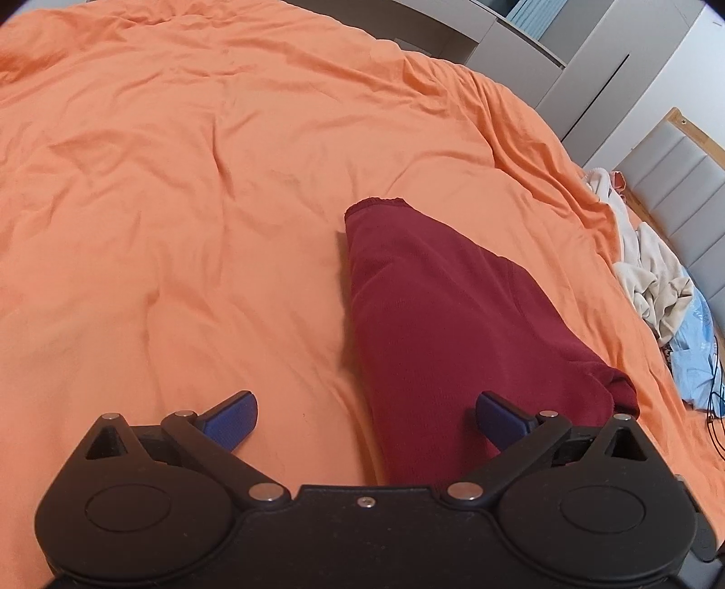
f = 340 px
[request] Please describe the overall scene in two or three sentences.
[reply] A dark red piece of fabric lies on a wrinkled orange sheet, with a black gripper with blue pads in the foreground. Grey cabinetry stands in the background, and a grey padded panel with a wooden edge is visible at the right beside some white and light blue fabric.
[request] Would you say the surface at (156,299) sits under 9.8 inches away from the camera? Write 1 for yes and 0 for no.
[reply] 1
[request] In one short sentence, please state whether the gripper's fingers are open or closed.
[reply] The gripper's fingers are open.
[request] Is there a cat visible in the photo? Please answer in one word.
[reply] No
